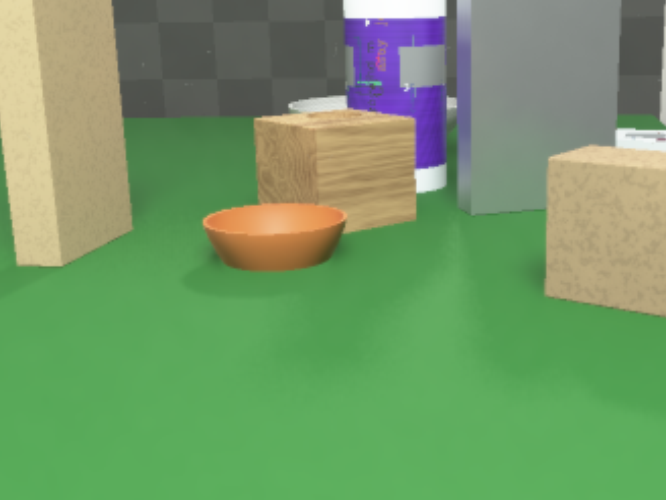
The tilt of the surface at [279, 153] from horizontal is 90 deg.
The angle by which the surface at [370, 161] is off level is 90 deg.
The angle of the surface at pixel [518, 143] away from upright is 0 deg.
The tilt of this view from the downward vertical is 76 deg.
